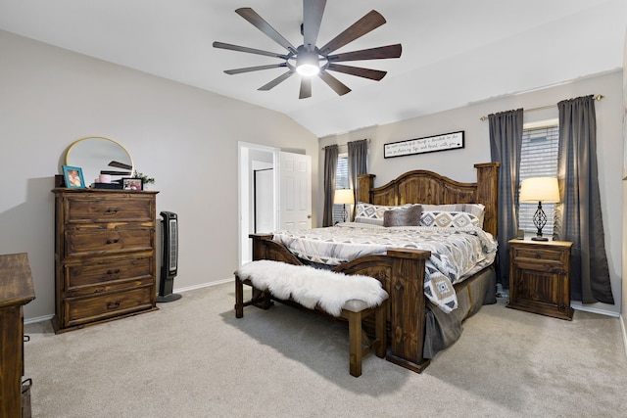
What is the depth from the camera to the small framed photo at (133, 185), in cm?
331.2
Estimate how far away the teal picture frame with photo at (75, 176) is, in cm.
310.4
